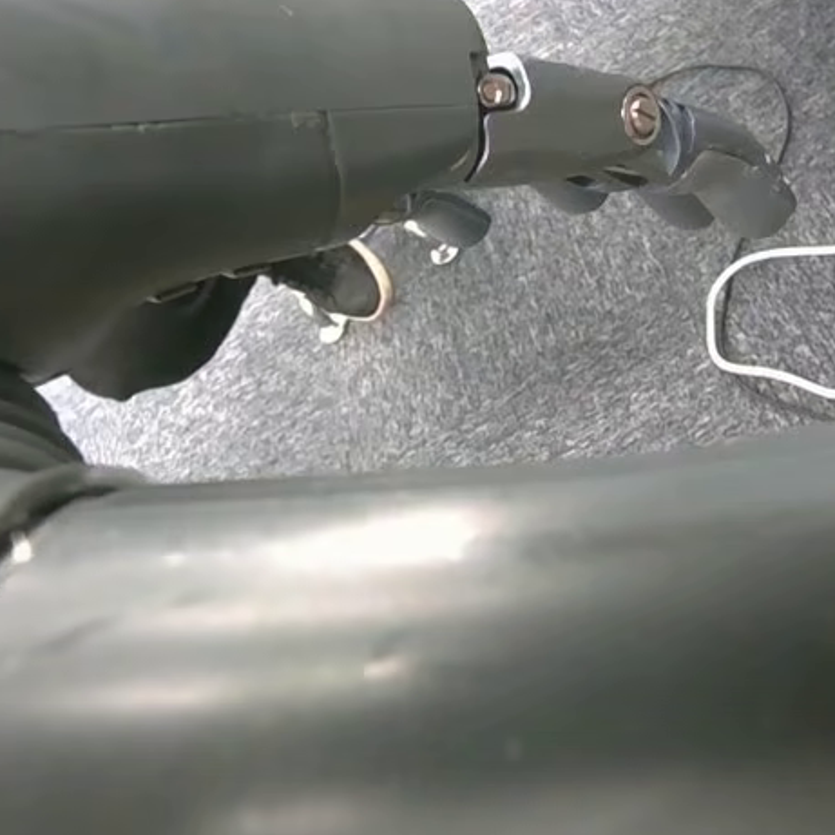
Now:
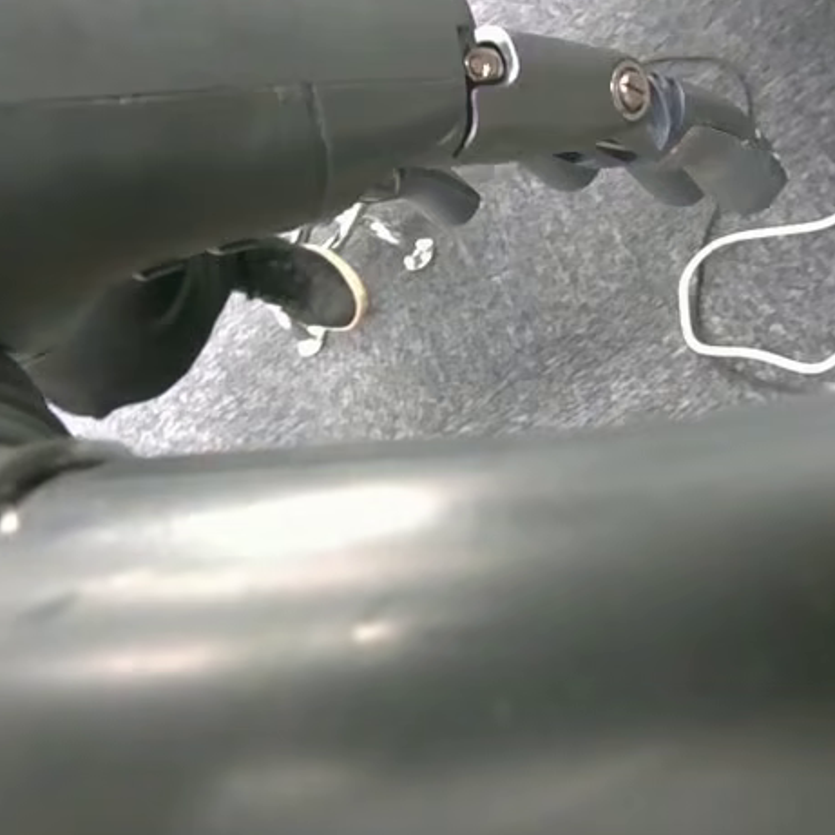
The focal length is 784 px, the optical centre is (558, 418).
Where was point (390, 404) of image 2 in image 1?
[407, 398]
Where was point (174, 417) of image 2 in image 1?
[193, 394]
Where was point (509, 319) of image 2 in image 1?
[533, 321]
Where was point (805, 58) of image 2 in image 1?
out of view
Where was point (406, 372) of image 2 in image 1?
[426, 366]
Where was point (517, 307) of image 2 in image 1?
[541, 308]
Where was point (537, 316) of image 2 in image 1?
[560, 319]
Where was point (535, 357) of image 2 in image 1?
[555, 361]
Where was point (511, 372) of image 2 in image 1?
[531, 374]
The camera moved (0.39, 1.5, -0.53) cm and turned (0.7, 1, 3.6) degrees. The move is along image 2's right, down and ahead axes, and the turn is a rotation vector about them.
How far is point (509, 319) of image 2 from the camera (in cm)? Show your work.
Same point in image 1: (533, 321)
Lens distortion: small
Corrected for the turn = (533, 321) rotated by (-0.7, -1, -3.6) degrees = (514, 333)
Parallax in y = 333 - 319 = 14 px
Pixels from centre = 333 - 418 = -85 px
Depth = (focal length × move down - pixels from centre × move ahead) / parallax = (784 × 1.5 - (-85) × (-0.53)) / 14 = (1176 - 45.05) / 14 = 1130.95 / 14 = 80.8 cm
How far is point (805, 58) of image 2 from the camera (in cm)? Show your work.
Same point in image 1: out of view, so can't triangulate
Depth by eye ≈ 72.4 cm
